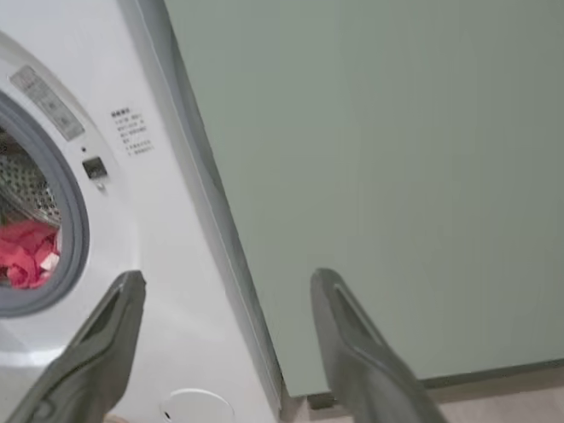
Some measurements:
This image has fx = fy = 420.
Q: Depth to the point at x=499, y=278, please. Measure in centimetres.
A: 54.9 cm.
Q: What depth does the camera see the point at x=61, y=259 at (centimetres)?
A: 52.5 cm.
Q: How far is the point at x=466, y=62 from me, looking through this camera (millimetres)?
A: 442 mm.
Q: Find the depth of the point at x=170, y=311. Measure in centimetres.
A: 54.0 cm.
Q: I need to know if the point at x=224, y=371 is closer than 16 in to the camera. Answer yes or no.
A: No.
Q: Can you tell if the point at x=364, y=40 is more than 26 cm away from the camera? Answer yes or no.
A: Yes.
